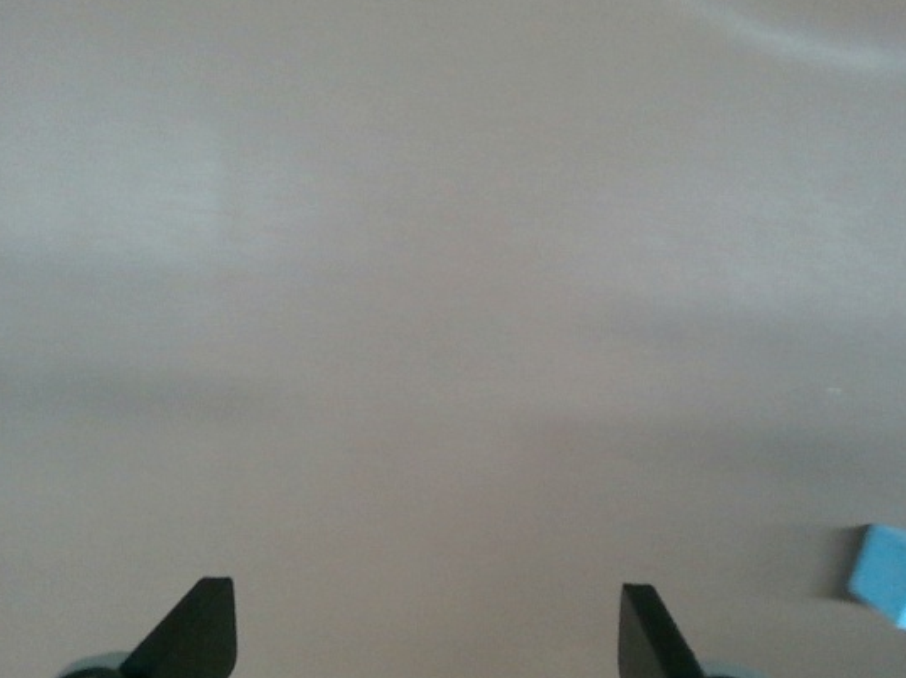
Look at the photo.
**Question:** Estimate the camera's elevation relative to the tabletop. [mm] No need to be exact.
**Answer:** 497

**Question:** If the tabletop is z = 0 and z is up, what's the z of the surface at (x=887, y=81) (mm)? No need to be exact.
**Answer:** 0

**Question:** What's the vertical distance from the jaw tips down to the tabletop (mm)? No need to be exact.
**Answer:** 345

